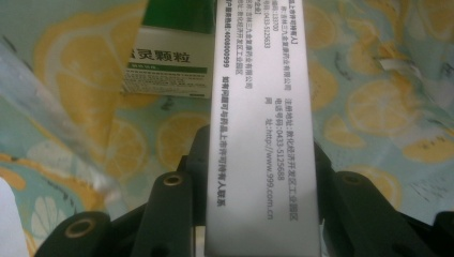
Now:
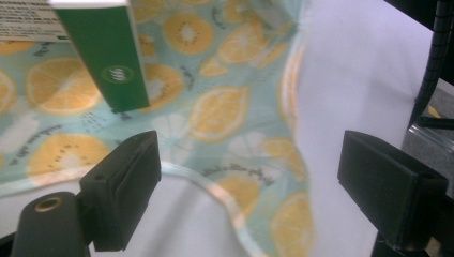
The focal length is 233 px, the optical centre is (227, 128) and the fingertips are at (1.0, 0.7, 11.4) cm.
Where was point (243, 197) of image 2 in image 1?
out of view
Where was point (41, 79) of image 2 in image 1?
[169, 138]
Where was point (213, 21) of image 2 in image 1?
[337, 71]
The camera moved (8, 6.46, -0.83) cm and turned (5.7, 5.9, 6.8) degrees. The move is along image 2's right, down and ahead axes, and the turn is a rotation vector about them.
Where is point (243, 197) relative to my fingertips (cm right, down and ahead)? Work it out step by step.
Same point in image 1: out of view, so can't triangulate
Depth ≈ 16.4 cm
Right of the camera = (x - centre x) * depth / focal length = (243 - 227) * 16.4 / 233 = 1.1 cm
Down from the camera = (y - centre y) * depth / focal length = (197 - 128) * 16.4 / 233 = 4.9 cm
From the fingertips = (right, down, depth) - fingertips = (1.1, 4.9, 16.4) - (1.0, 0.7, 11.4) = (0.1, 4.2, 5.0) cm
Between the fingers? no
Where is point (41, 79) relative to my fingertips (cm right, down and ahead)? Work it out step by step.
Same point in image 1: (169, 138)
Lens distortion: small
Corrected for the turn = (169, 138) rotated by (-5.7, -5.9, -6.8) degrees = (145, 171)
Parallax in x = 145 - 41 = 104 px
Pixels from centre = 145 - 227 = -82 px
Depth = (focal length * move right - pixels from centre * move ahead) / parallax = (233 * 8 - (-82) * (-0.83)) / 104 = (1864 - 68.06) / 104 = 1795.94 / 104 = 17.3 cm
Right of the camera ≈ -14.0 cm
Down from the camera ≈ -3.7 cm
From the fingertips = (right, down, depth) - fingertips = (-14.0, -3.7, 17.3) - (1.0, 0.7, 11.4) = (-15.0, -4.4, 5.9) cm
Between the fingers? no
